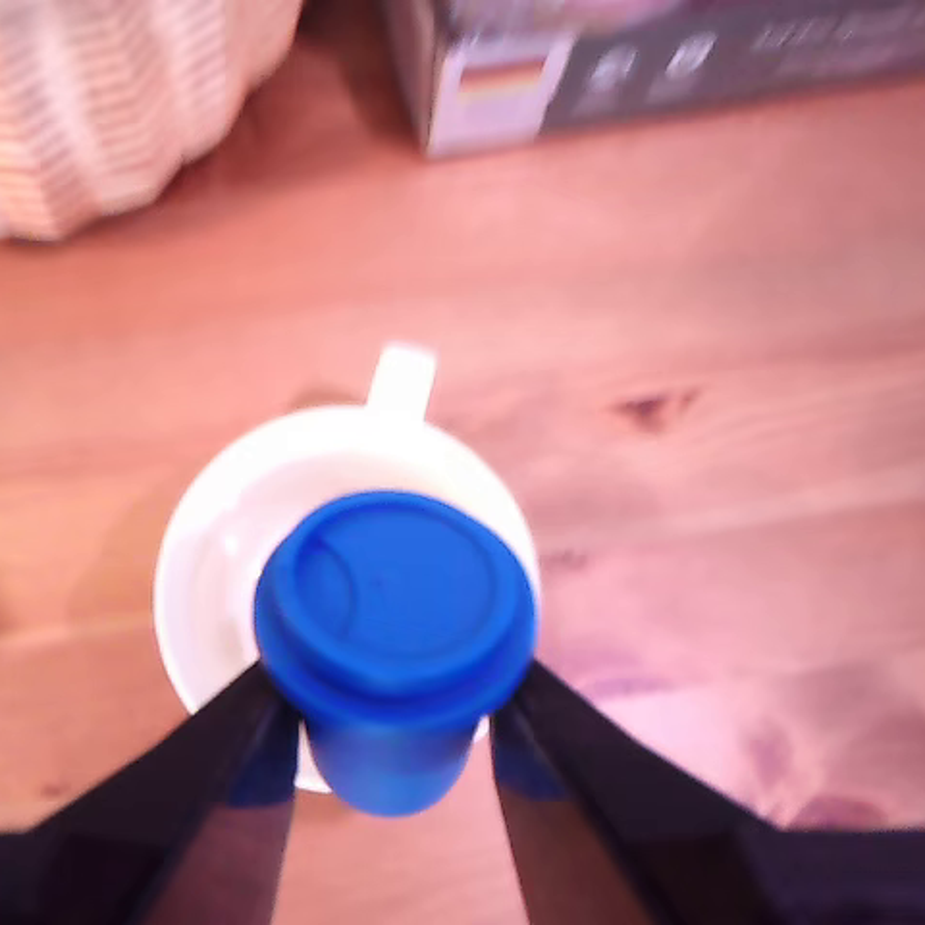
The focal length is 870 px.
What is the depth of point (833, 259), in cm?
30.3
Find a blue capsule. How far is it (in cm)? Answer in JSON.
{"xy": [394, 627], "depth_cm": 9.5}
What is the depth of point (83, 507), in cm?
27.0
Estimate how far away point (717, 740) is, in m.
0.26
